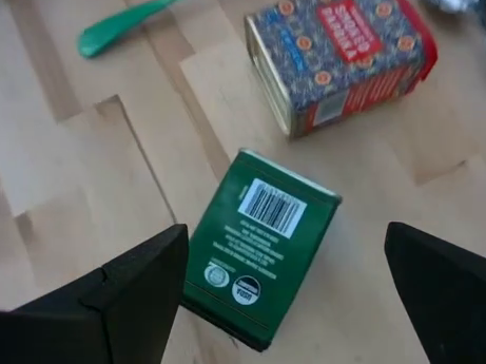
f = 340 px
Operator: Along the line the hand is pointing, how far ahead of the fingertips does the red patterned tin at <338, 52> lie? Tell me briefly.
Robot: Close to 9 centimeters.
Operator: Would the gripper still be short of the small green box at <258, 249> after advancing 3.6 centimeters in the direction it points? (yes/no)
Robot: Yes
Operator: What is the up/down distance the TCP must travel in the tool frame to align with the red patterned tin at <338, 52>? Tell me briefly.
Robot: Estimate: 6 centimeters up.
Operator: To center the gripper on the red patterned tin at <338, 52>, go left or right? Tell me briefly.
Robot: Right for the red patterned tin at <338, 52>.
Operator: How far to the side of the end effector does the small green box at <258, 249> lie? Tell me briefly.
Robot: About 1 centimeter left, I think.
